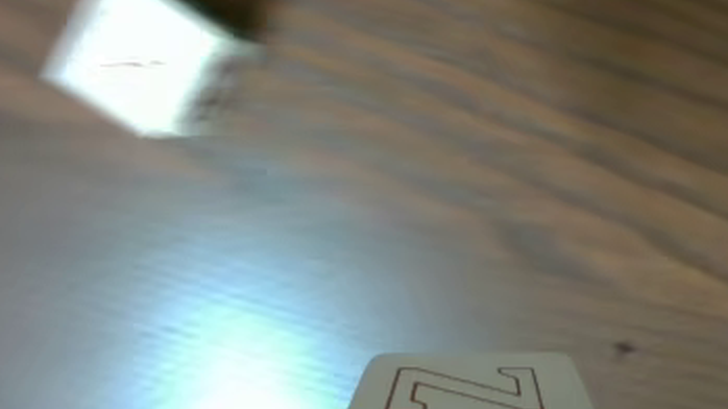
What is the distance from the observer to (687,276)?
0.194m

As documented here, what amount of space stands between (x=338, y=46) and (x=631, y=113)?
8.7 centimetres

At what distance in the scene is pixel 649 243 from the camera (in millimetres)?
194

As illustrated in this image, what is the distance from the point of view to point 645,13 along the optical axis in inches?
7.31

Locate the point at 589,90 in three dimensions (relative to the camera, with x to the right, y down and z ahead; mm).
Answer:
(66, -33, 191)

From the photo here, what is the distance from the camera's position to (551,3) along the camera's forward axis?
189mm

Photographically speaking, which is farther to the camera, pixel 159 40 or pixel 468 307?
pixel 468 307

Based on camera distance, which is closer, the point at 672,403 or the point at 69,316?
the point at 672,403

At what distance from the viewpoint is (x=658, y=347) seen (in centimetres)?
19.9

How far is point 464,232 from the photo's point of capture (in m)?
0.202

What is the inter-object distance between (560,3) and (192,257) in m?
0.133

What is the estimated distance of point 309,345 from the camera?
0.703 ft

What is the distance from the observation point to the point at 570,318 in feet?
0.660

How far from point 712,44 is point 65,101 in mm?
189

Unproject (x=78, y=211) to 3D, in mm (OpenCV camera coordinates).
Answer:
(-85, 2, 218)

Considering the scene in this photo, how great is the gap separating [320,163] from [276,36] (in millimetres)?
38

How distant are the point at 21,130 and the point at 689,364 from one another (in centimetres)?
21.5

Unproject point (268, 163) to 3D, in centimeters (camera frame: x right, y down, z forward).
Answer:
(-2.7, -1.2, 20.8)

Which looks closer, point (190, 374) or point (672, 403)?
point (672, 403)

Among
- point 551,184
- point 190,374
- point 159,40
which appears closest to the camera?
point 159,40

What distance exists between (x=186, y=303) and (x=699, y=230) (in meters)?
0.159

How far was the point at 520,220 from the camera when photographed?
199mm

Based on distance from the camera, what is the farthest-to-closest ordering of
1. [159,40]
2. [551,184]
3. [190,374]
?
1. [190,374]
2. [551,184]
3. [159,40]
